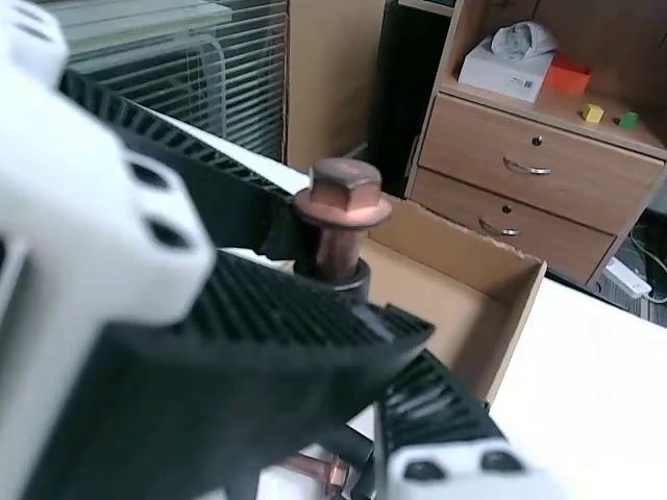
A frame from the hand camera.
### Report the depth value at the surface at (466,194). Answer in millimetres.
It's 1269 mm away.

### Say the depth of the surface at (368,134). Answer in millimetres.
The depth is 1692 mm.

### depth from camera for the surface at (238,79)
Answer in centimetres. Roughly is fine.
It's about 109 cm away.

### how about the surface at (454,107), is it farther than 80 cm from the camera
Yes

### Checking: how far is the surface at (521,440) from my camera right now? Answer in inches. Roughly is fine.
Somewhere near 12 in.

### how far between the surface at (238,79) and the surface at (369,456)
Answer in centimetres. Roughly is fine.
roughly 101 cm

